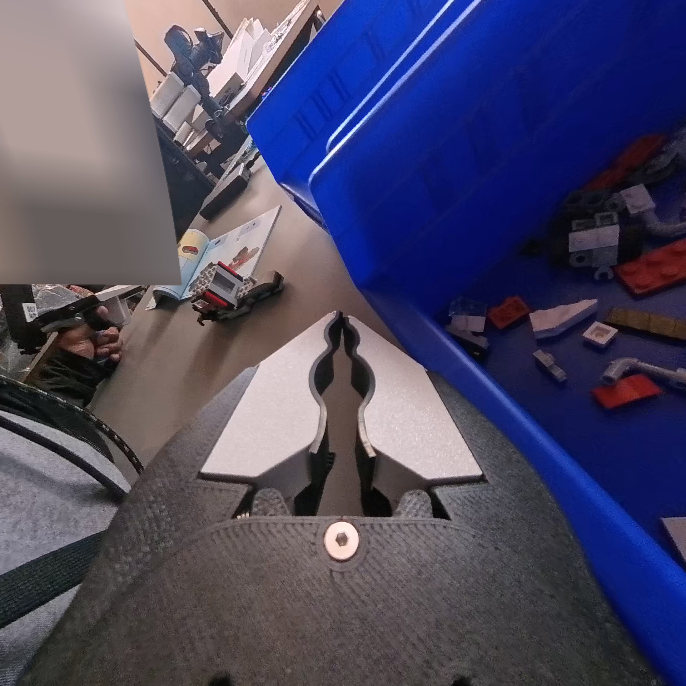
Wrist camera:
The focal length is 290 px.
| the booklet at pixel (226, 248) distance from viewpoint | 44.9 cm. |
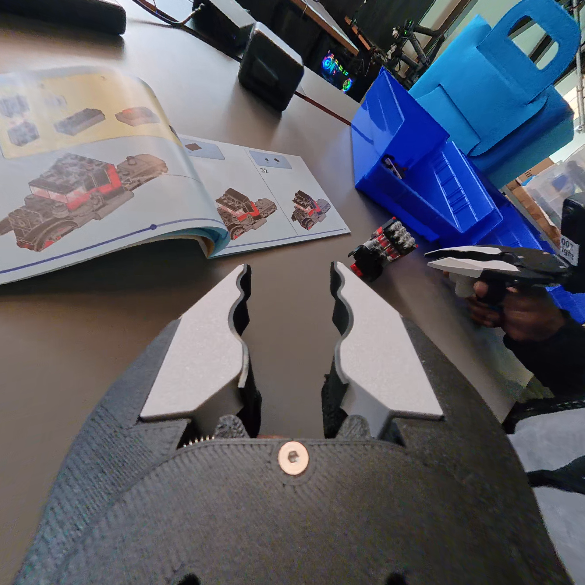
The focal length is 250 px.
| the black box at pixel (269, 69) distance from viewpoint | 32.0 cm. |
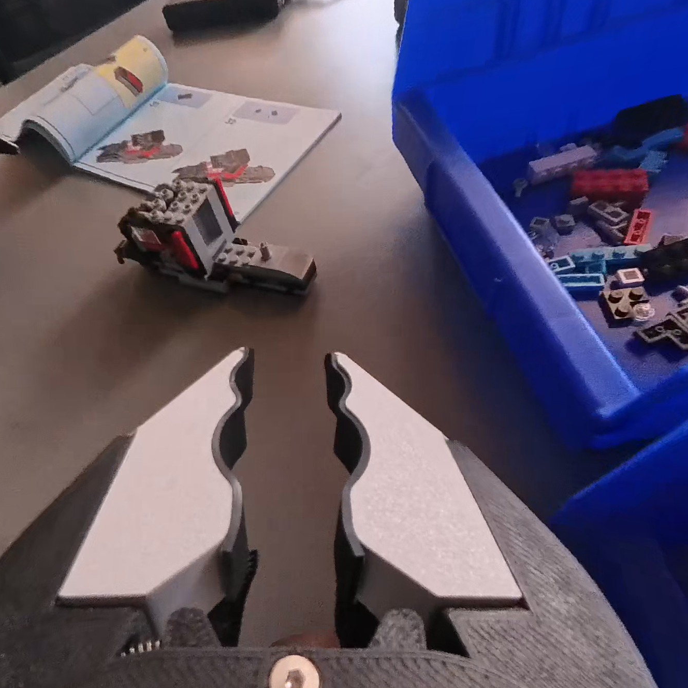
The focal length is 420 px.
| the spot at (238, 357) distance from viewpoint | 12.5 cm. |
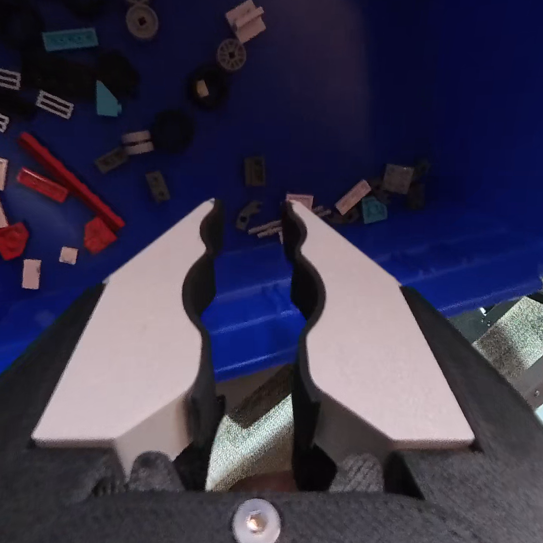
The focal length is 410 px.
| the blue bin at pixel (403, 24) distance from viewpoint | 22.4 cm. |
